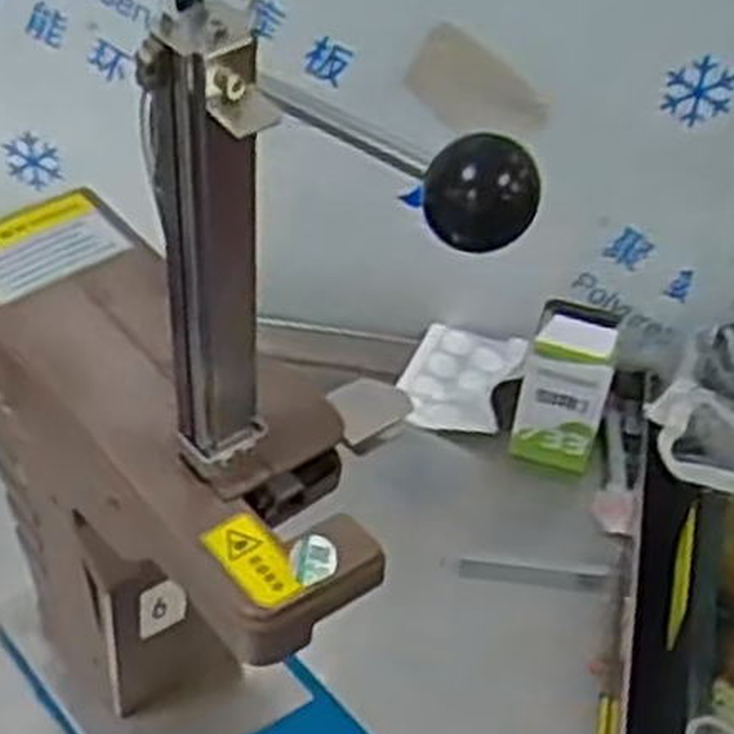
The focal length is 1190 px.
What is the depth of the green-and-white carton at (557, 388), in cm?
86.4
